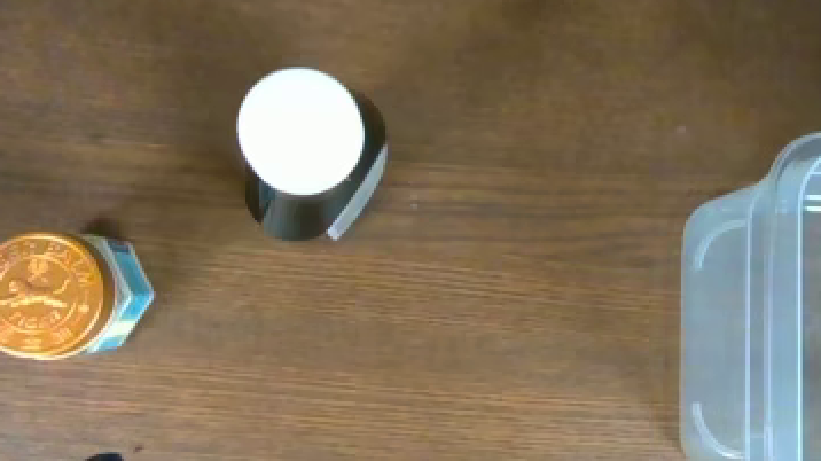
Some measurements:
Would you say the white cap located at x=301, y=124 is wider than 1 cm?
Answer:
yes
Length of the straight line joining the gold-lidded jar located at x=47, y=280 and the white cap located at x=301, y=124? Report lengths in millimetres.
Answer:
107
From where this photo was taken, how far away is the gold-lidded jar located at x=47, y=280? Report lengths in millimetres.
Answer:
225
